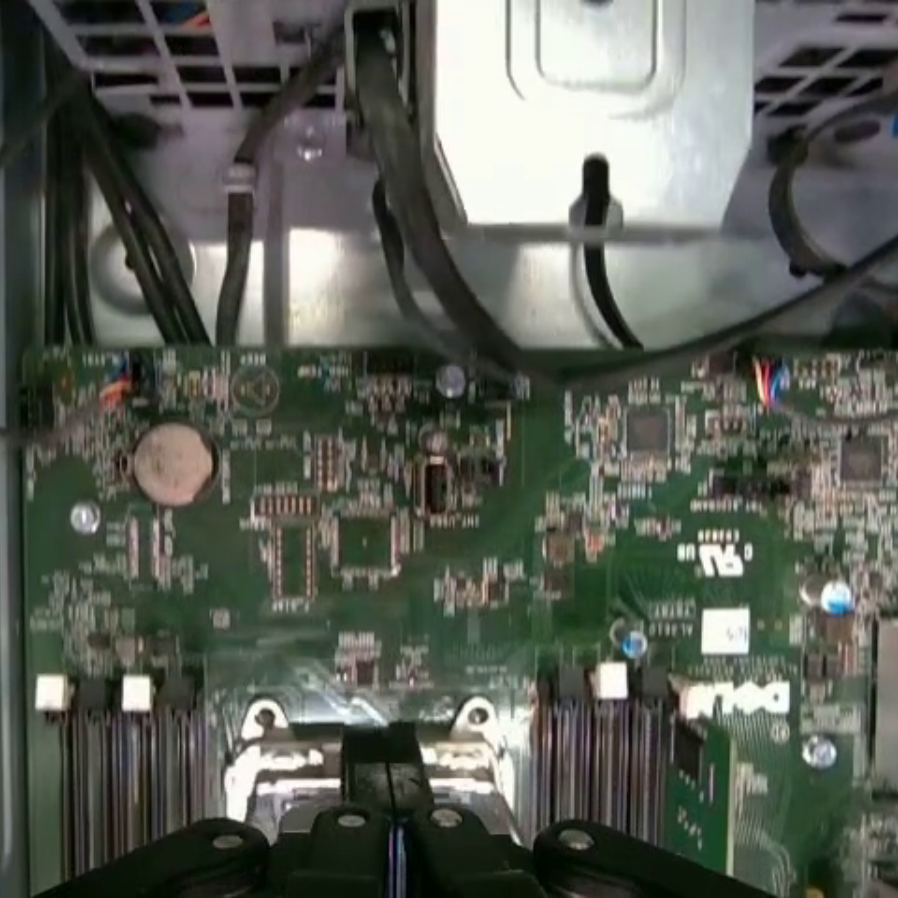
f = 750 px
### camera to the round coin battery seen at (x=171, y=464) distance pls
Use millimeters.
186 millimeters

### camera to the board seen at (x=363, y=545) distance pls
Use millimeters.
194 millimeters

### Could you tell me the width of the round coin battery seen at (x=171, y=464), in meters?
0.021 meters

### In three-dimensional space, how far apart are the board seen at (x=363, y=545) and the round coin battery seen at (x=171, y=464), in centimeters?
5.3 centimeters

